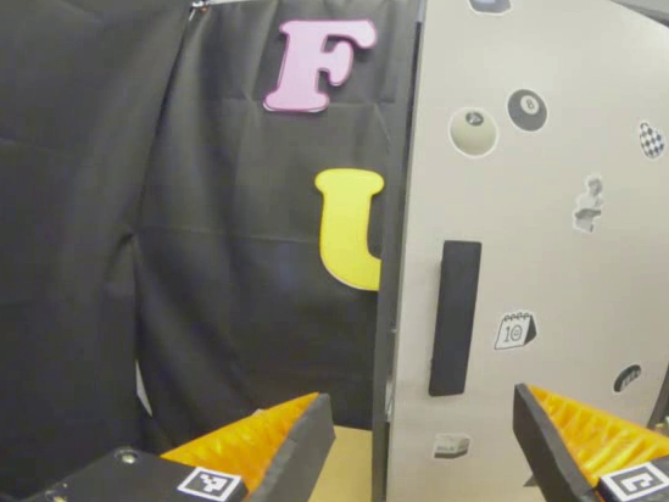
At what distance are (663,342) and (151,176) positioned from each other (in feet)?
4.055

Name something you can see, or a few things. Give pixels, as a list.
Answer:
- black vertical handle (453, 317)

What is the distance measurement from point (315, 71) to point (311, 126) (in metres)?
0.197

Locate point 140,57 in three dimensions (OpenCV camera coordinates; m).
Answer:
(-0.637, -0.619, 0.950)

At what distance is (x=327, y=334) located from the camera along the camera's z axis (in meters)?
0.970

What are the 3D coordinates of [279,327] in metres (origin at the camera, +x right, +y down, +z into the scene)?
(-0.148, 0.225, 0.994)

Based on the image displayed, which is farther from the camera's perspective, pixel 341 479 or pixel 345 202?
pixel 345 202

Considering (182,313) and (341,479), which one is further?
(182,313)

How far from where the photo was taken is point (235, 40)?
1046 mm

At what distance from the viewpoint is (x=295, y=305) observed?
0.981 metres

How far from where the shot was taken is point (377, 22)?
98.8 cm

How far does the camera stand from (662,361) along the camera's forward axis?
0.381m

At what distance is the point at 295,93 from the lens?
1005 mm

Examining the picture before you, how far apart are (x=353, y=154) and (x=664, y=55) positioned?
756mm

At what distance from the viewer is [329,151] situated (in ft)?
3.204

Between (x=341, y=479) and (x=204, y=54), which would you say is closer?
(x=341, y=479)

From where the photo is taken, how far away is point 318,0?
3.374ft

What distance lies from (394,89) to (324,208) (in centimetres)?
41.6
